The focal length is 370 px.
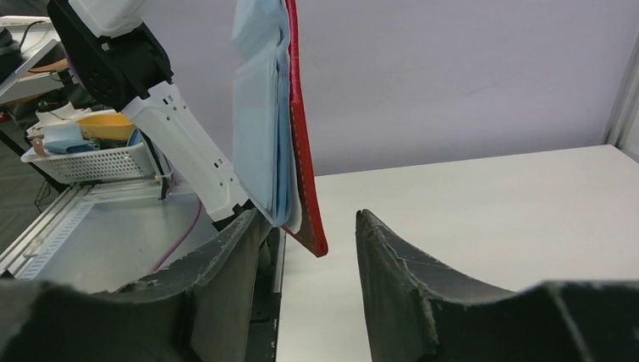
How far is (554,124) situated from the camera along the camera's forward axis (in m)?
0.805

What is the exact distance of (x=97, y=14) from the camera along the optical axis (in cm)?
38.5

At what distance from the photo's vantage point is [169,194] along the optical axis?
32.92 inches

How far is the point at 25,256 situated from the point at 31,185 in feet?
7.761

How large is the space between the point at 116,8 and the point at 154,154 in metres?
0.511

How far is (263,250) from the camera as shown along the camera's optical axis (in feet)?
1.842

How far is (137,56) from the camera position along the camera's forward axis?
442 millimetres

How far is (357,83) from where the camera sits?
75.5 cm

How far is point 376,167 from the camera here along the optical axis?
867 millimetres

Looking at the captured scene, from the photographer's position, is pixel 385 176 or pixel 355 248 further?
pixel 385 176

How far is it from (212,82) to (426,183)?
1.604ft

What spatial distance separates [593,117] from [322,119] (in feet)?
1.922

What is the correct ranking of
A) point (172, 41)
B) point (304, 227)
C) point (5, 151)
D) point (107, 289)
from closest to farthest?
point (304, 227), point (107, 289), point (172, 41), point (5, 151)

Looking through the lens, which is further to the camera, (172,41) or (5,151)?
(5,151)

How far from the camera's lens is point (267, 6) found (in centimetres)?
11.9

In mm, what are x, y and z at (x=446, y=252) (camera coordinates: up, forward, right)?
(-116, 598, 205)

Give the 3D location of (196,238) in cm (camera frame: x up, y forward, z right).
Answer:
(-11.0, 69.8, -23.6)

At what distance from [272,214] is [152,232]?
687 mm

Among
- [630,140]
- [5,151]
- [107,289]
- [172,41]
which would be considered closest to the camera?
[107,289]

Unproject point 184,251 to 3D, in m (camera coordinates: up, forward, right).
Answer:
(-0.131, 0.672, -0.251)

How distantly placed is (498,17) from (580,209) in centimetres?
37.7

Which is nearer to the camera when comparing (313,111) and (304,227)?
(304,227)

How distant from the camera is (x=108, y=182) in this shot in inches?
36.19
